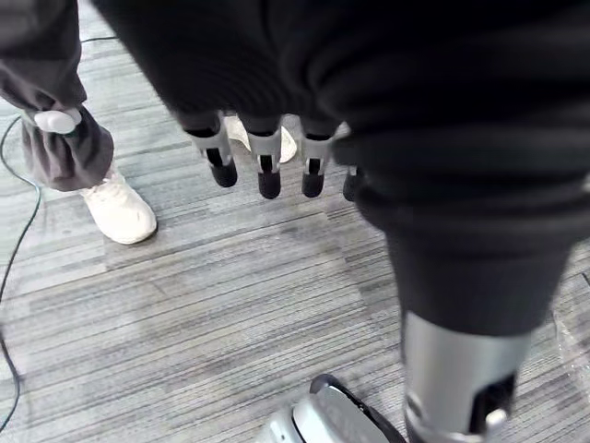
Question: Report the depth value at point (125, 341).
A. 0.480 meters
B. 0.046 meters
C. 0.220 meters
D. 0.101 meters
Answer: A

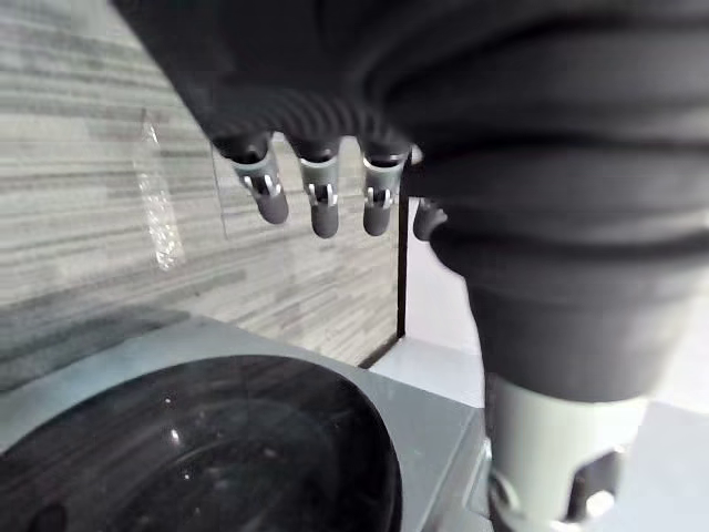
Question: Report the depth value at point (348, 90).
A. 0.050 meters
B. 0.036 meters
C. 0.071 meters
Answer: C

